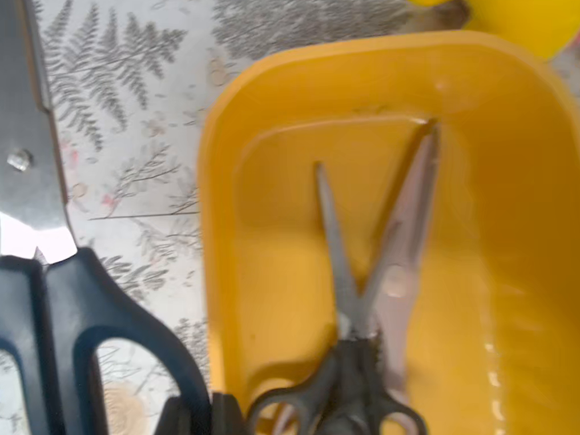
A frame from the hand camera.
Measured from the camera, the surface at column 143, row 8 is 22.7 cm away.
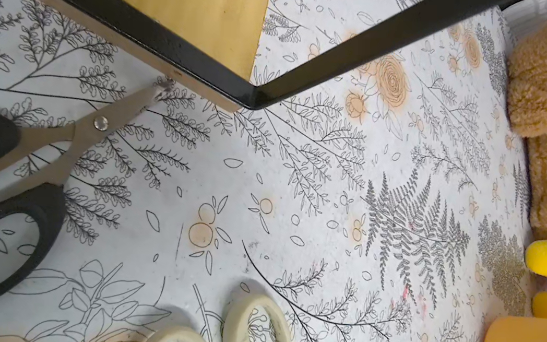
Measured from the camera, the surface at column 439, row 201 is 31.7 cm away.
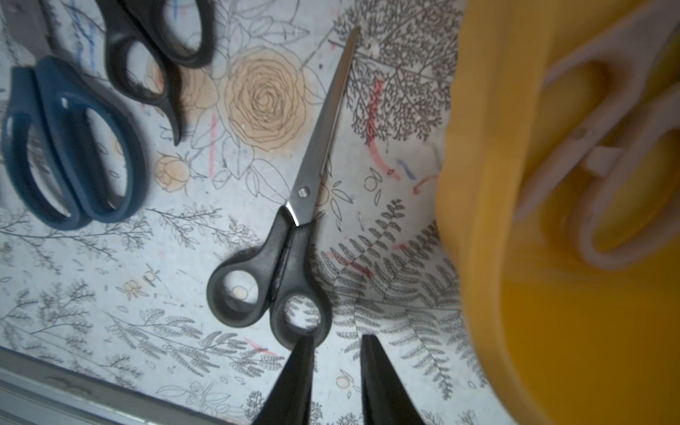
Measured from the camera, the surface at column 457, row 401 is 12.5 cm away.
